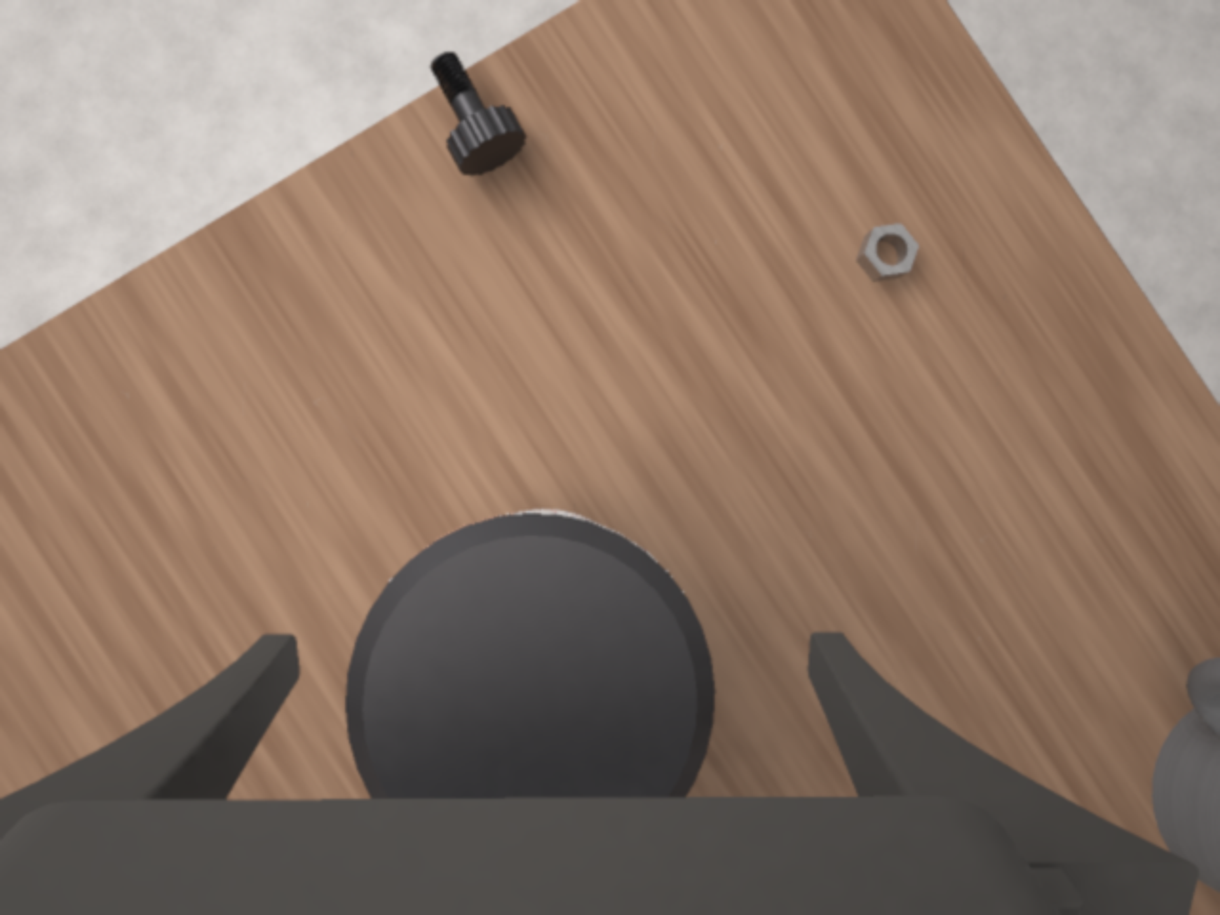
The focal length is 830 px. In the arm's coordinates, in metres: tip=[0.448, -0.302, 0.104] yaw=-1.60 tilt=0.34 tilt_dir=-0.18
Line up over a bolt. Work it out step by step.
Bolt: at (479, 126)
Where the gripper would land: (556, 602)
Offset right in the picture: about -0.023 m
Offset up in the picture: about 0.143 m
Picture right, in the arm's axes = (cos(yaw), sin(yaw)) = (cos(-1.60), sin(-1.60)) = (-0.029, -1.000)
Picture up, in the arm's axes = (-sin(yaw), cos(yaw)) = (1.000, -0.029)
Move = offset right * picture right + offset up * picture up = -0.023 * (-0.029, -1.000) + 0.143 * (1.000, -0.029) = (0.144, 0.019) m
New position = tip + move = (0.448, -0.302) + (0.144, 0.019) = (0.592, -0.283) m
Distance to move = sqrt(0.144^2 + 0.019^2) = 0.145 m
Lined up to begin with (within 0.02 m)? 0.145 >= 0.02, so no
